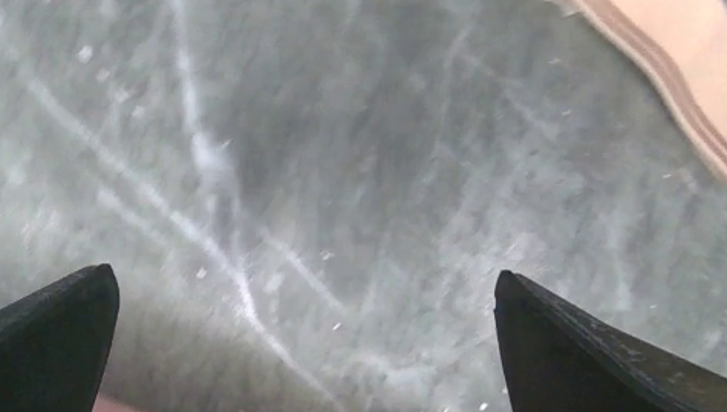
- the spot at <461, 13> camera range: 245 mm.
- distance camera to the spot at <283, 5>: 244 mm.
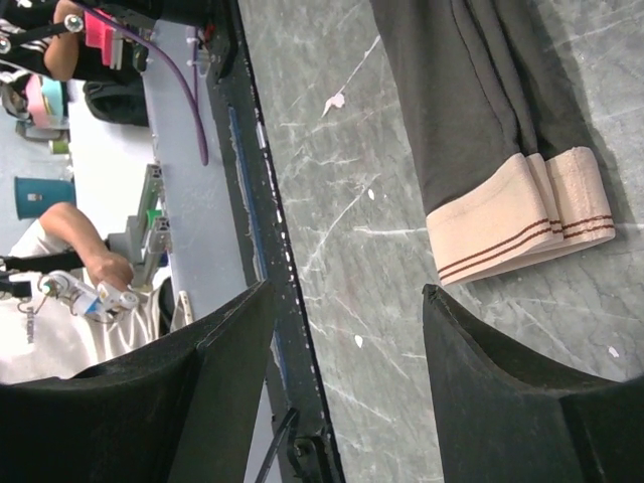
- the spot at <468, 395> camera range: 81 mm.
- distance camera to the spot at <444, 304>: 118 mm.
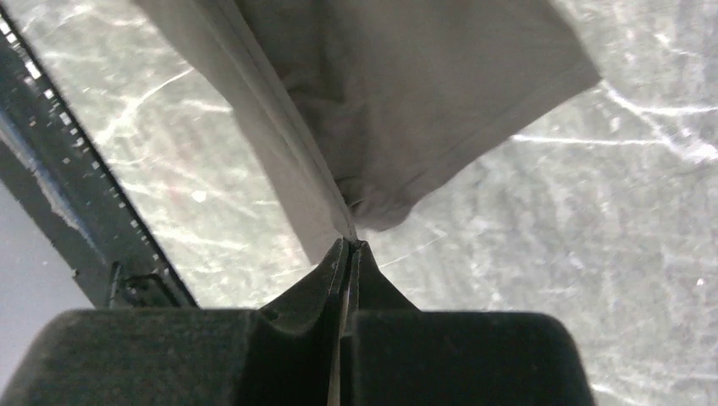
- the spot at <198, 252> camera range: 348 mm.
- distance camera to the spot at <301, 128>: 263 mm.
